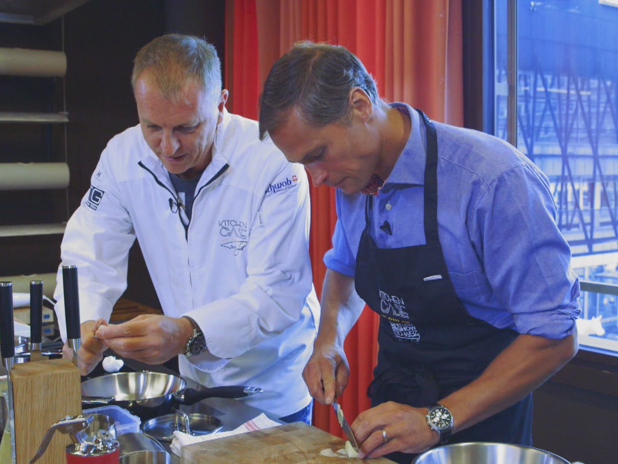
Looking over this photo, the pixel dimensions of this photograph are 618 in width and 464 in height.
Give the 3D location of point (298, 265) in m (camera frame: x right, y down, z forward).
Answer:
(-0.03, 0.09, 1.92)

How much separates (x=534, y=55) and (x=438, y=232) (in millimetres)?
1637

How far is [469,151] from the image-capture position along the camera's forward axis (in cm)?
145

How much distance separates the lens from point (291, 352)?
2.06 metres

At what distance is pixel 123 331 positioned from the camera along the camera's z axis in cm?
155

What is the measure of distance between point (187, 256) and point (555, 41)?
171 centimetres

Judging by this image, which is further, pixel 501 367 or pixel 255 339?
pixel 255 339

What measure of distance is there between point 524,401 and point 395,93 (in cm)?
167

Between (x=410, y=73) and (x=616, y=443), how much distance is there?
1.60m

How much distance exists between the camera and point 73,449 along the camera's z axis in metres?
0.97

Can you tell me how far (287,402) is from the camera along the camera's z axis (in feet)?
6.64

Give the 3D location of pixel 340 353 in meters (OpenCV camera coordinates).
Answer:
(0.08, 0.29, 1.68)

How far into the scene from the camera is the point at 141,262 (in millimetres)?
4488

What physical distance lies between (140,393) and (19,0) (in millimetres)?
2011

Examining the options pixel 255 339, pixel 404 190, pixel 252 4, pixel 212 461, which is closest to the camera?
pixel 212 461

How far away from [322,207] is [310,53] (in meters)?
2.05

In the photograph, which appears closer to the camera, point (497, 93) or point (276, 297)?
point (276, 297)

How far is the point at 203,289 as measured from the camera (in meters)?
2.06

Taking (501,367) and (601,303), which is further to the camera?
(601,303)

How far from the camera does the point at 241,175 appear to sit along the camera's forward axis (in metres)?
2.02

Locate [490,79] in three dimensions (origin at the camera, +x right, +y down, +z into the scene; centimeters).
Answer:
(73, -62, 280)

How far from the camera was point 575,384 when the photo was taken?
2520 millimetres

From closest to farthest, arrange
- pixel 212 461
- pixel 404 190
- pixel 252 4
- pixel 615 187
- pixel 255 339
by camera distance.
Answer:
1. pixel 212 461
2. pixel 404 190
3. pixel 255 339
4. pixel 615 187
5. pixel 252 4
